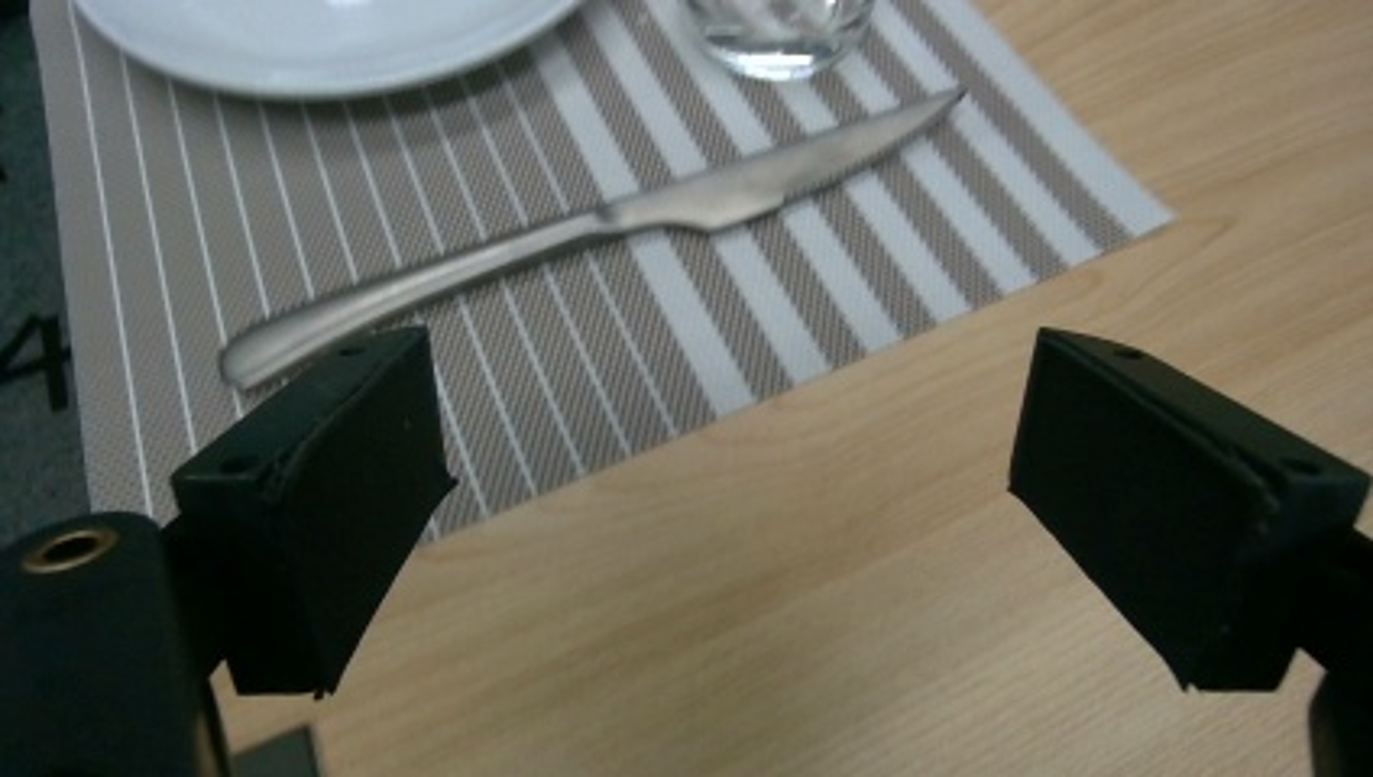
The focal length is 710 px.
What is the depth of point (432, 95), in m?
0.230
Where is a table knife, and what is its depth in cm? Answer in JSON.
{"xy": [649, 212], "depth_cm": 20.5}
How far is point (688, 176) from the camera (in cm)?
20.9
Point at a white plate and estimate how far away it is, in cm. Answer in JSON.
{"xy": [309, 33], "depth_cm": 23.6}
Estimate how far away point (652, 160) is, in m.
0.219
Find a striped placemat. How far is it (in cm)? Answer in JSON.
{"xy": [163, 212], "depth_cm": 21.0}
